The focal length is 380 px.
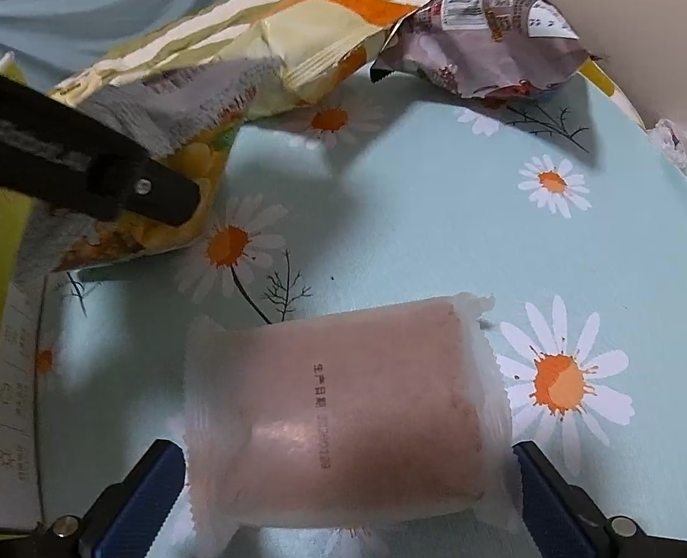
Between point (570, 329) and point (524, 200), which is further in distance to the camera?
point (524, 200)

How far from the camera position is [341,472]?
92mm

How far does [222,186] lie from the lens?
196 millimetres

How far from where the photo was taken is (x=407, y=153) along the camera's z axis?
0.186m

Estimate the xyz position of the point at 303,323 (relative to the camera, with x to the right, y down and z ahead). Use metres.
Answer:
(-0.012, 0.013, 0.116)

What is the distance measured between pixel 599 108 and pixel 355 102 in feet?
0.523

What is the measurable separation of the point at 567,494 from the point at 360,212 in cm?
13.8

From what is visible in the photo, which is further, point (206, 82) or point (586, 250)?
point (586, 250)

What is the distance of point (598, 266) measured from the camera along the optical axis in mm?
139

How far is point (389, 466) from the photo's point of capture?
0.091m

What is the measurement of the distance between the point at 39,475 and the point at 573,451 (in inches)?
9.88

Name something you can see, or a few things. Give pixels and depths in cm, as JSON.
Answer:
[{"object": "pink packet", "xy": [342, 411], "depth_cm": 9.8}]

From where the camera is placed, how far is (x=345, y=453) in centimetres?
9.3

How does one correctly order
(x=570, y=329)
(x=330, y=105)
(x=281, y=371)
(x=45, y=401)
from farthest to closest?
(x=330, y=105) > (x=45, y=401) > (x=570, y=329) > (x=281, y=371)

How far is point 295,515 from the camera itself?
93mm

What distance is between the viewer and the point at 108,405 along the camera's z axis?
14.4 cm

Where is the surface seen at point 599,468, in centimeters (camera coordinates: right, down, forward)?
(9.4, 6.4, 10.1)

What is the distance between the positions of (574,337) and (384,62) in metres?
0.168
